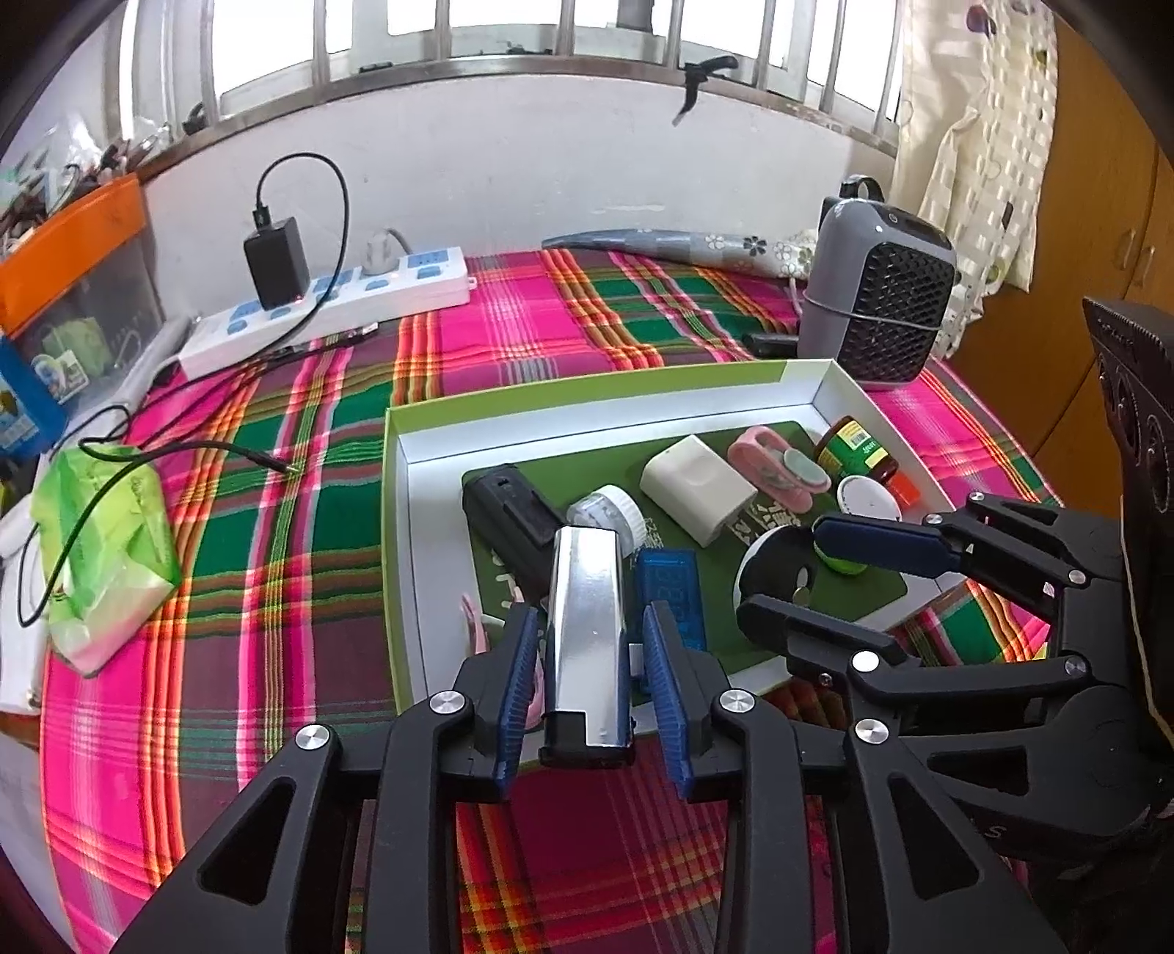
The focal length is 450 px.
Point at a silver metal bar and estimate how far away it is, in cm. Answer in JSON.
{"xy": [587, 630], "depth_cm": 11.7}
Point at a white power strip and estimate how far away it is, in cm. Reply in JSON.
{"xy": [330, 309], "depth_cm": 27.2}
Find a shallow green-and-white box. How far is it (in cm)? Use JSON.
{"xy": [412, 529], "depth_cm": 17.9}
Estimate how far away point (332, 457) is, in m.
0.204
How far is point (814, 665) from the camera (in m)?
0.104
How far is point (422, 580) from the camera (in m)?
0.165
